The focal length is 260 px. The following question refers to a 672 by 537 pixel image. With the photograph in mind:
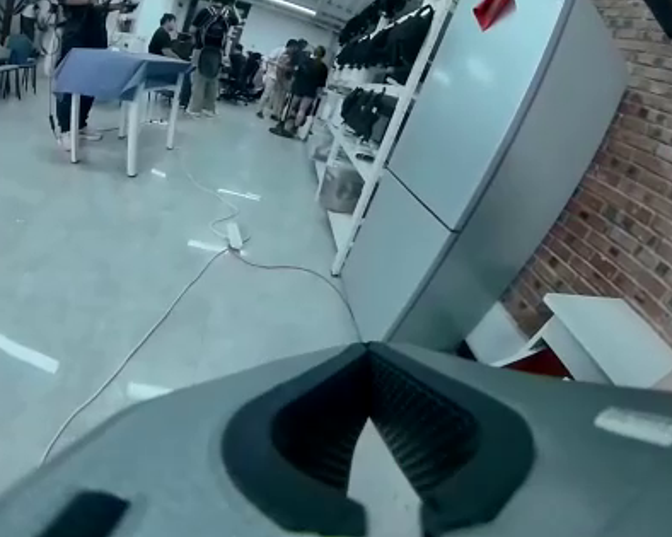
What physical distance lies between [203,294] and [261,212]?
79.6 centimetres

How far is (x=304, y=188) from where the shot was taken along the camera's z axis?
7.269ft

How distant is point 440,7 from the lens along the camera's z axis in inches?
25.35

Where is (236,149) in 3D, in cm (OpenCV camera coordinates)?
(-107.5, -121.7, 243.9)

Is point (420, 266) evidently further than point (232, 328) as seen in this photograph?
No

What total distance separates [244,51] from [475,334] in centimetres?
599.5

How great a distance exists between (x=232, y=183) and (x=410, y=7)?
1.718m

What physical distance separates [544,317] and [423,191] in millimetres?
752

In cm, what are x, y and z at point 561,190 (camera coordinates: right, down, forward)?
(81.4, -25.1, 69.8)

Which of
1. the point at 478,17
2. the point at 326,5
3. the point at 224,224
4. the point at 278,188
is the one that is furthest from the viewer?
the point at 326,5

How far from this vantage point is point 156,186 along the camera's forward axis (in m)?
1.487

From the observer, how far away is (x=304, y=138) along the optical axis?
3.585 m

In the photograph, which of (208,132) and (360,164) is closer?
(360,164)

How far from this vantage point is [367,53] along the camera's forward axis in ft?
4.285

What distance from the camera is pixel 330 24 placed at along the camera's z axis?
3.813 meters

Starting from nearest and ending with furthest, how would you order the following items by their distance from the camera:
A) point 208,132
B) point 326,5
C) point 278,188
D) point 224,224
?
point 224,224
point 278,188
point 208,132
point 326,5

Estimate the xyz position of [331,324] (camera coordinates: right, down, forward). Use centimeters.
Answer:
(-2.0, 25.6, 117.8)

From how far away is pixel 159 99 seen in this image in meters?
3.004

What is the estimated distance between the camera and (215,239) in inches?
52.62

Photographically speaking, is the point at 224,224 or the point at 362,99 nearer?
the point at 362,99

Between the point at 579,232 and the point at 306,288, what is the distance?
1.240 meters

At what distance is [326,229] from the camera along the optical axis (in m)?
1.799

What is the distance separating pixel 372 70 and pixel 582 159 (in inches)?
53.30
